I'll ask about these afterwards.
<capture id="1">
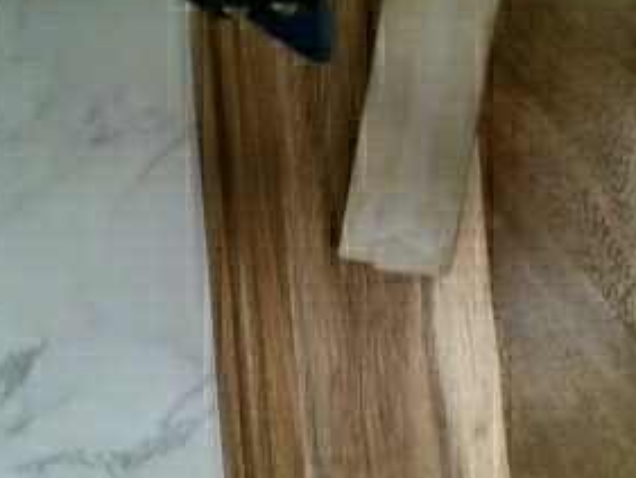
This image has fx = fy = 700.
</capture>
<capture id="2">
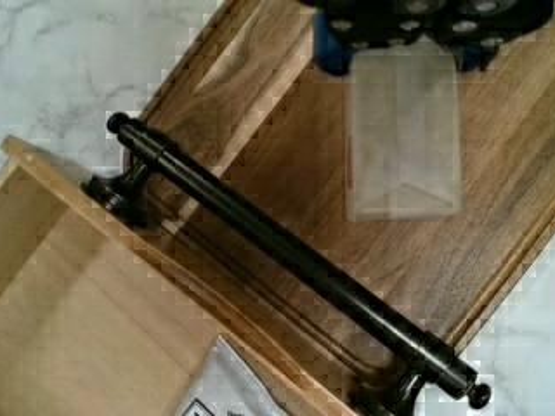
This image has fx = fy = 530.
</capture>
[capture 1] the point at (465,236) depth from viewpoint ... 21 cm
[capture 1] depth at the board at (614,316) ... 20 cm
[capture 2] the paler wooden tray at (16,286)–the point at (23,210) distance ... 9 cm
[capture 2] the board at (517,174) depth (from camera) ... 39 cm
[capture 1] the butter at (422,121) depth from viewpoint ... 20 cm
